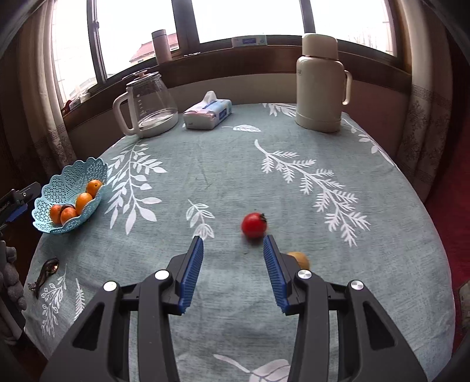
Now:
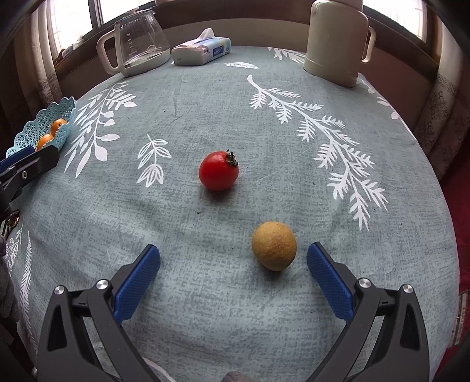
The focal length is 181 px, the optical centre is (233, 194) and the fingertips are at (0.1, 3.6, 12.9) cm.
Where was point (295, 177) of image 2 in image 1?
[303, 221]
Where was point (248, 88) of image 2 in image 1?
[257, 154]
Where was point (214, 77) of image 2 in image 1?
[227, 144]
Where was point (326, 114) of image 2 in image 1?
[319, 167]
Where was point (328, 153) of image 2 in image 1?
[323, 200]
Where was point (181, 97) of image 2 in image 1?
[206, 165]
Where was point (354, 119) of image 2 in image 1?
[341, 165]
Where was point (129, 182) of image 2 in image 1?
[185, 237]
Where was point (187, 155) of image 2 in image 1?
[227, 215]
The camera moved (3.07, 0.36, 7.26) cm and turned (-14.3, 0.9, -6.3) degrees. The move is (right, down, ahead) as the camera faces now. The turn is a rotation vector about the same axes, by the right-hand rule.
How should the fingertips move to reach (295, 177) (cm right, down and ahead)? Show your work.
Same point in image 1: (303, 221)
Lens distortion: small
Corrected for the turn = (303, 221) rotated by (14.3, -0.9, 6.3) degrees = (298, 183)
Shift in y = 183 − 177 = 6 px, too small to triangulate
Depth ≈ 13.8 cm
Right of the camera ≈ 5.0 cm
Down from the camera ≈ -1.4 cm
From the fingertips = (right, down, depth) − fingertips = (5.0, -1.4, 13.8) − (0.1, 3.6, 12.9) = (4.9, -5.0, 0.9) cm
Would closing now pinch that exact spot? no
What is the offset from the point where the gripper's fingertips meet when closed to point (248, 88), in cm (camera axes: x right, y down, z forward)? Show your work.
Same point in image 1: (257, 154)
Lens distortion: too large to triangulate
Depth ≈ 22.6 cm
Right of the camera ≈ 2.2 cm
Down from the camera ≈ -15.0 cm
From the fingertips = (right, down, depth) − fingertips = (2.2, -15.0, 22.6) − (0.1, 3.6, 12.9) = (2.1, -18.6, 9.7) cm
Would closing now pinch that exact spot? no
